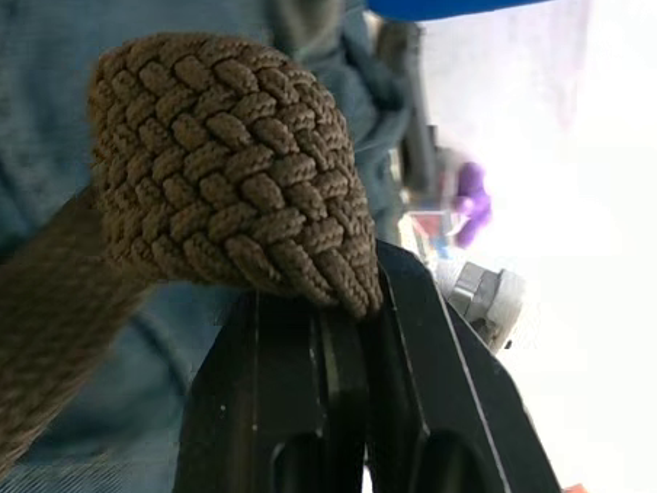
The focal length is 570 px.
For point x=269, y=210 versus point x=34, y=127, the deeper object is point x=34, y=127.
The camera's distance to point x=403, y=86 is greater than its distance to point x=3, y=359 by 25.2 centimetres.
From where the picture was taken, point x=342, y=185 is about 7.0 centimetres away.
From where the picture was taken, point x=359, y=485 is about 6.7 centimetres away.
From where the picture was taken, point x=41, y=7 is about 13.8 centimetres away.
